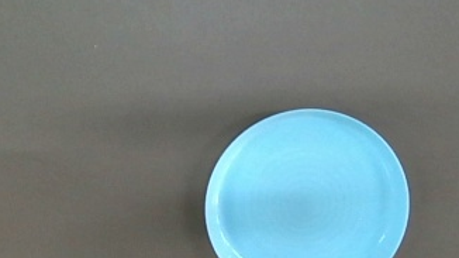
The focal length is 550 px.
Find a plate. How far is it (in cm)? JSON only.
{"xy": [306, 199], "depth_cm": 50.4}
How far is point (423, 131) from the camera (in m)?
0.499
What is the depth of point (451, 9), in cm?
47.7
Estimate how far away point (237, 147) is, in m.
0.483
